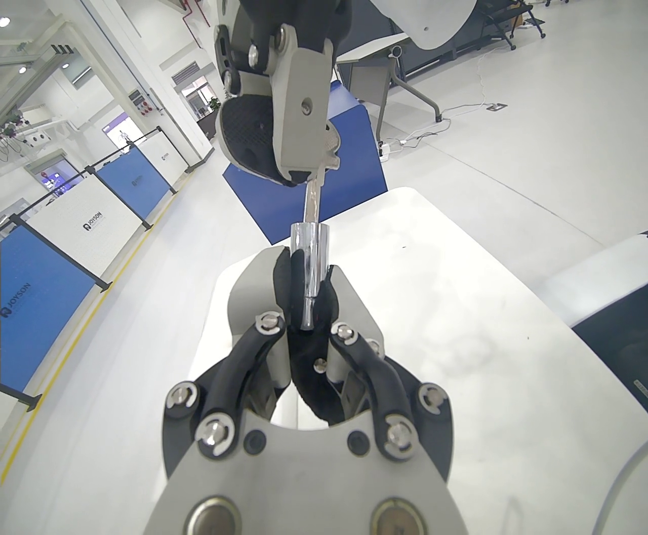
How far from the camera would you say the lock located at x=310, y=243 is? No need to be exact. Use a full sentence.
The image puts the lock located at x=310, y=243 at a depth of 0.1 meters.

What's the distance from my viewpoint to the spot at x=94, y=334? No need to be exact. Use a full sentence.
In camera coordinates, the spot at x=94, y=334 has a depth of 2.2 meters.

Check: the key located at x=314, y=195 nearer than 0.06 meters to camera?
no

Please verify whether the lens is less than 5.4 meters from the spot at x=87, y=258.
yes

